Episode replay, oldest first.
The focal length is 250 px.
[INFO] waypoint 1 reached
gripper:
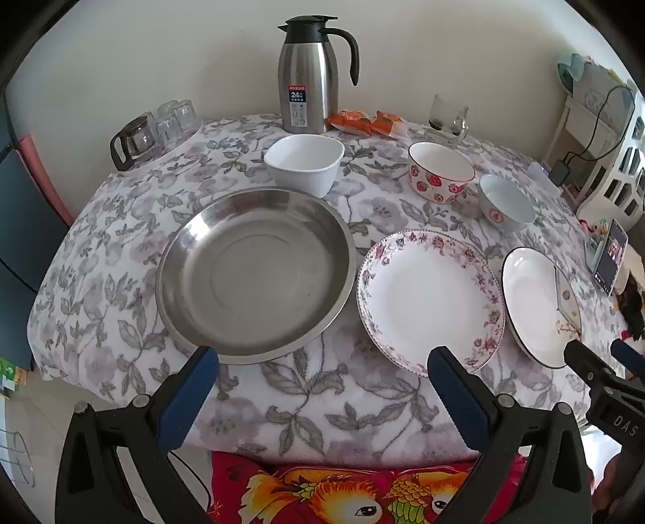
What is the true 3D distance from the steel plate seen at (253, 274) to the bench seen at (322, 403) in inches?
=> approx. 6.4 inches
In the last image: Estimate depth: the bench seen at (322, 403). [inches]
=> approx. 8.3 inches
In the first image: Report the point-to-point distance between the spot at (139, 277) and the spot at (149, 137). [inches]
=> approx. 16.4 inches
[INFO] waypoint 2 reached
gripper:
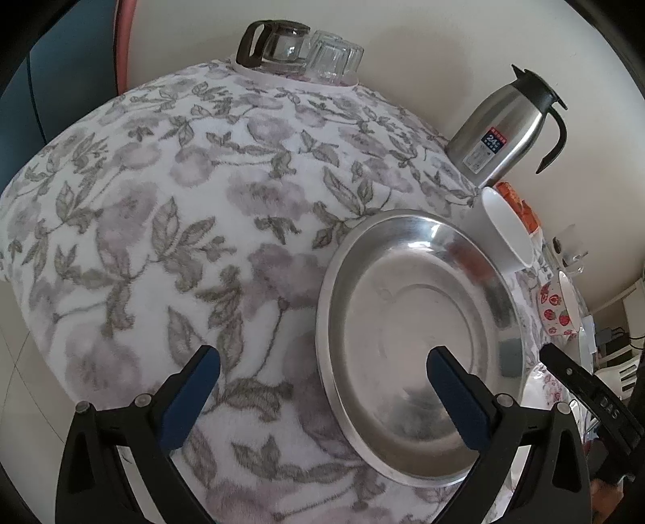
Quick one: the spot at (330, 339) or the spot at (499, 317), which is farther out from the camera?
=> the spot at (499, 317)
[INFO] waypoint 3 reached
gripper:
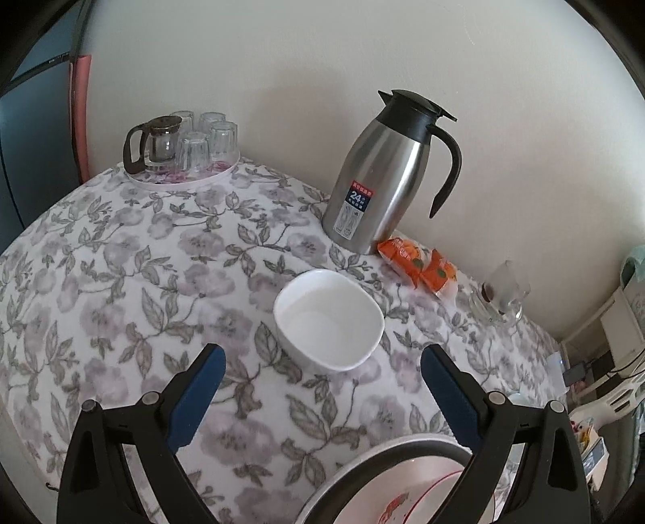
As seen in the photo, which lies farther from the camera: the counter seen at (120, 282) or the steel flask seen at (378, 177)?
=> the steel flask
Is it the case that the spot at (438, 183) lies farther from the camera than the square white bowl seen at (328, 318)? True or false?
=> true
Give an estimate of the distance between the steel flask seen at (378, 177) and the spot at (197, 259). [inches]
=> approx. 10.9 inches
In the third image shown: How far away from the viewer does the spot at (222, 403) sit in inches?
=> approx. 8.3 inches
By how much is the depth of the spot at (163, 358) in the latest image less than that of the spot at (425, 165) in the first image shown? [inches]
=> 6.1 inches
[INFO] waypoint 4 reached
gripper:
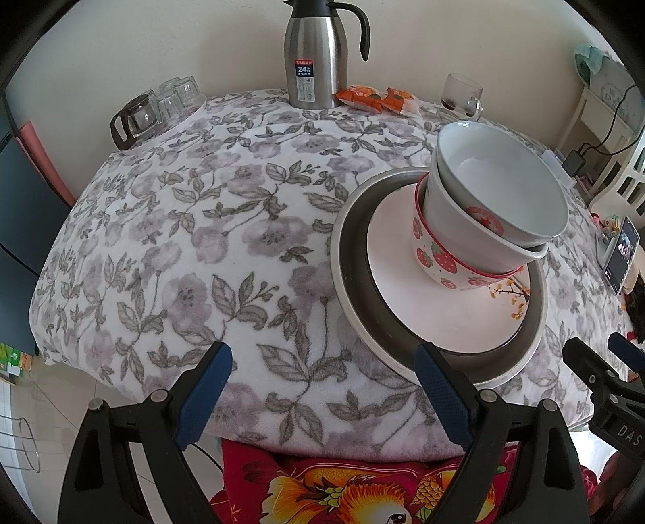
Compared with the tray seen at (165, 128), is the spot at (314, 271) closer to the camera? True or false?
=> true
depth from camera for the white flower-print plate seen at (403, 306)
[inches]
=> approx. 7.2 inches
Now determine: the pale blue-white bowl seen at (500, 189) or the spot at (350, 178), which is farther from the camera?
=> the spot at (350, 178)
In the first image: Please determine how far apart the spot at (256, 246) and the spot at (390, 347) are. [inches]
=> approx. 7.9 inches
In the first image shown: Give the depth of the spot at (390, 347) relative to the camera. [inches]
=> approx. 9.0 inches
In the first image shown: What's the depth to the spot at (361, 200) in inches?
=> approx. 13.7 inches
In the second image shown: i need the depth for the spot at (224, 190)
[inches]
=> approx. 7.6 inches
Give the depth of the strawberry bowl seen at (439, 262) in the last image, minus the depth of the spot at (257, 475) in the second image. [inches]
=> 2.3 inches
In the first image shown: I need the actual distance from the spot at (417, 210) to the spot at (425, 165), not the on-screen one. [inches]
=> approx. 4.1 inches
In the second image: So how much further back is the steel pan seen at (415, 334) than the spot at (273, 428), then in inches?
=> approx. 2.4 inches
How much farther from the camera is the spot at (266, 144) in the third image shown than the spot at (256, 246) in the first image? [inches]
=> 7.9 inches
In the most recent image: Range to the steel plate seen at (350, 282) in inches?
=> approx. 7.4 inches
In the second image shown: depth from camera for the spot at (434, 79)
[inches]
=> approx. 14.7 inches
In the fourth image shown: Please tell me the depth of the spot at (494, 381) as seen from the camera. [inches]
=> approx. 5.8 inches
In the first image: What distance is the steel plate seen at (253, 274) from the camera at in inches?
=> approx. 11.2 inches
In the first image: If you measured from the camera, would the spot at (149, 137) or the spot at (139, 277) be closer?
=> the spot at (139, 277)
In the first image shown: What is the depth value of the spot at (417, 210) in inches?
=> approx. 13.4 inches
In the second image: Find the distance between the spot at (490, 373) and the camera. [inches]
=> approx. 8.0 inches
